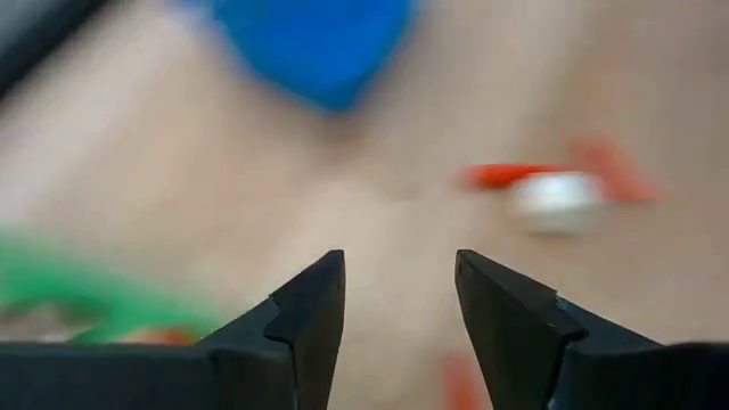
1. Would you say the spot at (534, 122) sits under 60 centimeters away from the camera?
yes
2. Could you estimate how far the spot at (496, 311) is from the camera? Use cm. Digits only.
8.0
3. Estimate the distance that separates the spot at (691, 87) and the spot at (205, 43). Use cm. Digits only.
36.0
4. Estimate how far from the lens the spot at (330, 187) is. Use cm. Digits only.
23.0
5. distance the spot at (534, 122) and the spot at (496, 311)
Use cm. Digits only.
21.3
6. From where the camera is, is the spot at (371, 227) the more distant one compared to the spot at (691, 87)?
no
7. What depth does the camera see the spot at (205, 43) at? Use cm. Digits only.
26.1
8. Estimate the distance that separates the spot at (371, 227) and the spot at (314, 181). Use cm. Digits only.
4.6
